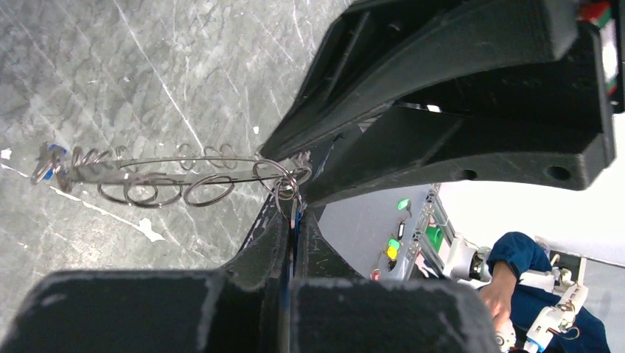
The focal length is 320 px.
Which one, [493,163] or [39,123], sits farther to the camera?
[39,123]

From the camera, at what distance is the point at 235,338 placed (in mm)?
44

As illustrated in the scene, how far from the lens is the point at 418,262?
91.0 centimetres

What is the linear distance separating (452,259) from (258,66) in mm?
913

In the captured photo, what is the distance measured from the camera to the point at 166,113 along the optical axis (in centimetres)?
33.1

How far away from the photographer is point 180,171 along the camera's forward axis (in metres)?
0.350

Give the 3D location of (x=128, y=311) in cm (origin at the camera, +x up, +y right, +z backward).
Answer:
(-1.3, -1.9, -3.2)

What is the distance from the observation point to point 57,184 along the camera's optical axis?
27.0 cm

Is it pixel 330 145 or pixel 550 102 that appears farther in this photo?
pixel 330 145

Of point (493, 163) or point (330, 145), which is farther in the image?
point (330, 145)

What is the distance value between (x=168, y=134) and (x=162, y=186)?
0.181 feet

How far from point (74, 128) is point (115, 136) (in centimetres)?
3.3

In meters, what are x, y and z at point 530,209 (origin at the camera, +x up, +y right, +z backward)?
(-0.168, 1.198, -1.721)

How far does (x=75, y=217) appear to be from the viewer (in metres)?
0.283

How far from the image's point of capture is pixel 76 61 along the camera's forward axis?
26.9 centimetres

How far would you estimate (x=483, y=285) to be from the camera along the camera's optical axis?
39.70 inches

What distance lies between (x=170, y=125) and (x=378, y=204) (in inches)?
18.49
